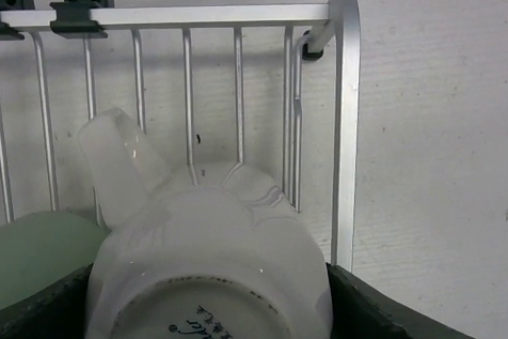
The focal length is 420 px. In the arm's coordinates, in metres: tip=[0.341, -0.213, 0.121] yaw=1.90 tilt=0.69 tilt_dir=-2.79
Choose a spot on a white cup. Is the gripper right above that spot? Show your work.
White cup: at (209, 306)
Going straight down, the gripper lands at: (208, 293)
Error right in the picture ≈ 0.003 m
Error up in the picture ≈ 0.012 m (measured parallel to the ground, though from here the point appears below the landing spot)
Picture right, in the arm's axes = (cos(yaw), sin(yaw)) = (cos(1.90), sin(1.90)) = (-0.323, 0.946)
Picture up, in the arm's axes = (-sin(yaw), cos(yaw)) = (-0.946, -0.323)
Move = error right × picture right + error up × picture up = 0.003 × (-0.323, 0.946) + 0.012 × (-0.946, -0.323) = (-0.012, -0.001) m
Target = tip + move = (0.341, -0.213) + (-0.012, -0.001) = (0.329, -0.214) m
Distance to move = √((-0.012)² + (-0.001)²) = 0.012 m
Lined up (within 0.02 m)? 0.012 < 0.02, so yes
